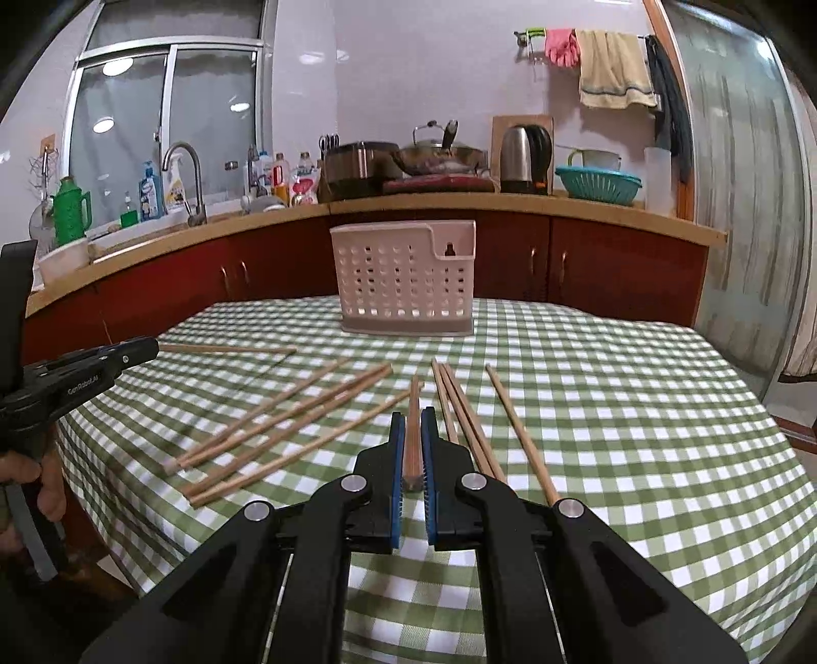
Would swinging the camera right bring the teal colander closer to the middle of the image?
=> yes
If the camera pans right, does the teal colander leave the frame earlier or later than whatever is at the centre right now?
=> later
